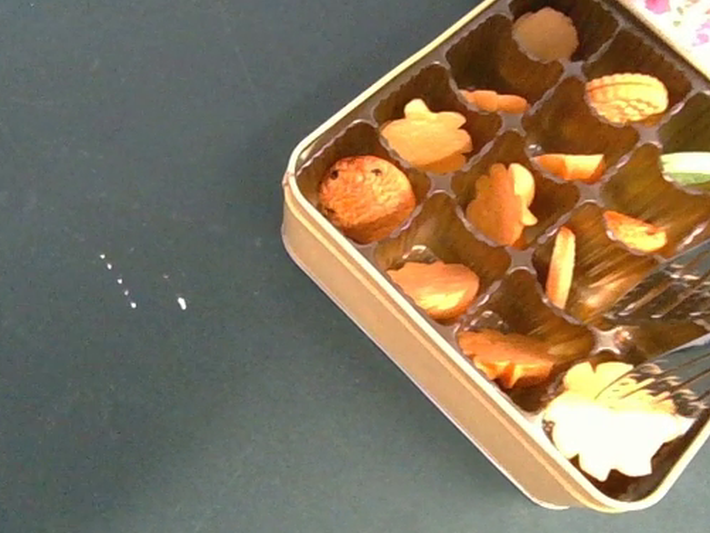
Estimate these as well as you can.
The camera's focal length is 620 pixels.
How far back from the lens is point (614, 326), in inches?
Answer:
8.9 inches.
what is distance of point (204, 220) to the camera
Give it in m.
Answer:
0.281 meters.
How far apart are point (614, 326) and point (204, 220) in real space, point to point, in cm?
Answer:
17.7 centimeters.
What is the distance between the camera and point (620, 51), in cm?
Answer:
28.6 centimeters.
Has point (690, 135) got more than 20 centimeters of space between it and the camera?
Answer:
Yes.
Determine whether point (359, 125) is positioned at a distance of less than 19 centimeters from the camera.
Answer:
No.
